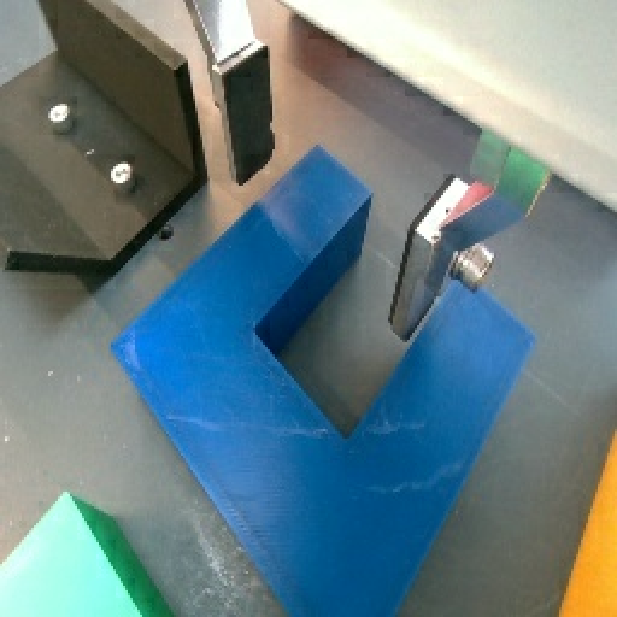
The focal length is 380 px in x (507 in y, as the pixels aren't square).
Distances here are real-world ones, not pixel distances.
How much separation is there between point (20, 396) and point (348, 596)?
13.3cm

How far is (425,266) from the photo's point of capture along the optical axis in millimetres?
107

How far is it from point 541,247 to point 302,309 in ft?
0.390

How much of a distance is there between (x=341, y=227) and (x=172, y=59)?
8.4 centimetres

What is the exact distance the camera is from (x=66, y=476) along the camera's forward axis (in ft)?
0.434

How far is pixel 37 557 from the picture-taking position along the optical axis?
0.312 ft

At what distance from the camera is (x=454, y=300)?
136 millimetres

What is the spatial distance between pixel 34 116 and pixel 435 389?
21.9cm

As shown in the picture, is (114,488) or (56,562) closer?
(56,562)

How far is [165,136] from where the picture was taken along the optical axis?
18.0 centimetres

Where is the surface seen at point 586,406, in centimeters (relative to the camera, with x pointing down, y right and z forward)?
(2.9, 11.3, 14.7)

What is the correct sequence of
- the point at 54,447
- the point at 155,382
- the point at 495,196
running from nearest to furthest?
the point at 495,196 < the point at 155,382 < the point at 54,447

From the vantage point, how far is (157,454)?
0.136m

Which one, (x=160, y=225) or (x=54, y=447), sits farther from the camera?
(x=160, y=225)

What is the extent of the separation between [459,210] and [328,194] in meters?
0.061

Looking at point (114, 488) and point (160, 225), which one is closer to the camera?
point (114, 488)

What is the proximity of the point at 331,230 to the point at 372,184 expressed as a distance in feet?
0.201

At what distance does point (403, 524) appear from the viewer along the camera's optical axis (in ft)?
0.330

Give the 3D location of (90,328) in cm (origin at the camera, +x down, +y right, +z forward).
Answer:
(0.7, -8.8, 15.5)

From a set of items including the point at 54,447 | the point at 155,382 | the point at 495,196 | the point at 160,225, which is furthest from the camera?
the point at 160,225

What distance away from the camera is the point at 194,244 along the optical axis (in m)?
0.174

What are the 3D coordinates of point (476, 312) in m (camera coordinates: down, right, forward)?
(0.001, 0.063, 0.134)

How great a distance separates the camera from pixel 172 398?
112 mm
